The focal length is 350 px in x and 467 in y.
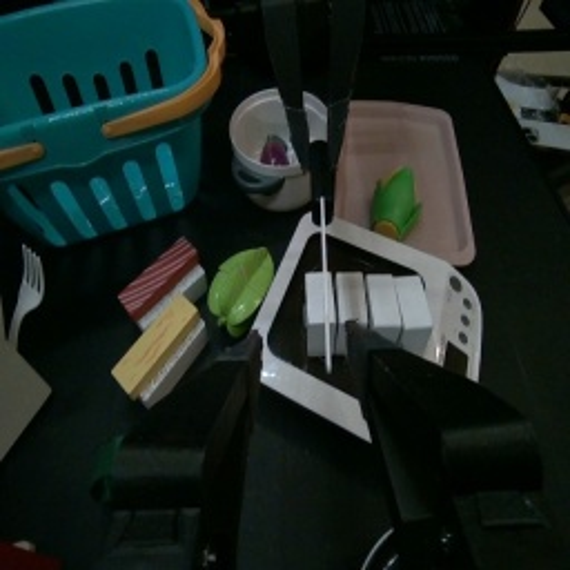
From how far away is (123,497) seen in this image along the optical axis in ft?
0.230

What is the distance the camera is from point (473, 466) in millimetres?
71

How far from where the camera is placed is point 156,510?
0.231 feet

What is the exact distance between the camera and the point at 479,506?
70mm

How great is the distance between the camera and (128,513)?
0.070 meters

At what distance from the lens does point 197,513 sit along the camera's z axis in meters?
0.070
